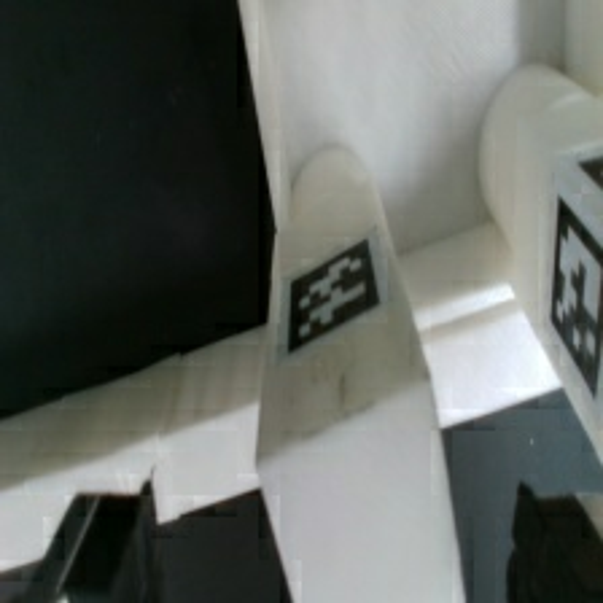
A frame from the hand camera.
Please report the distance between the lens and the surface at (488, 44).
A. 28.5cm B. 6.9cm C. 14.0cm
C. 14.0cm
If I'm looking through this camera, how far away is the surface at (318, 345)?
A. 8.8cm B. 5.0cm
A. 8.8cm
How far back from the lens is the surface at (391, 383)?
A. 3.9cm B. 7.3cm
B. 7.3cm
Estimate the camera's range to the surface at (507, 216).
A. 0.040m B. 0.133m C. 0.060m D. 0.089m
B. 0.133m
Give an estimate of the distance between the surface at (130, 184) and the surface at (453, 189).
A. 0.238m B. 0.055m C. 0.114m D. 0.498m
C. 0.114m
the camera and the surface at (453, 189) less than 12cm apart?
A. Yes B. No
B. No
